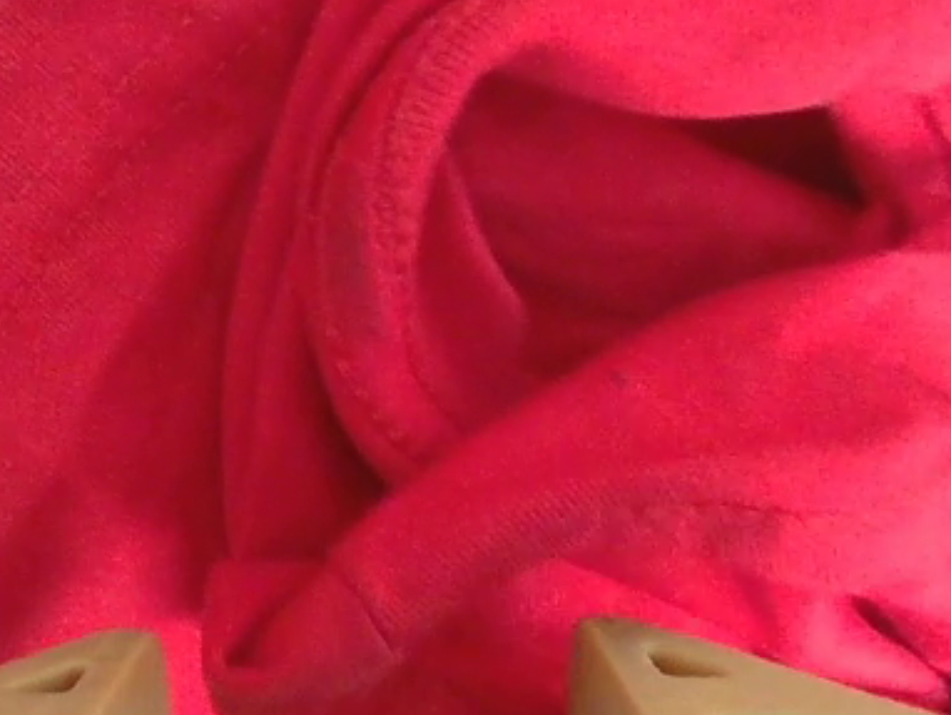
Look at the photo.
Question: To center the t-shirt seen at (439, 220) on the gripper's axis, what sideways and vertical motion is required? (Unit: centimetres)
Answer: 0.8 cm to the right; 3.6 cm up

Question: The t-shirt seen at (439, 220) — how far ahead of the fingertips along the approach axis? (Unit: centimetres)
Answer: 2.6 cm

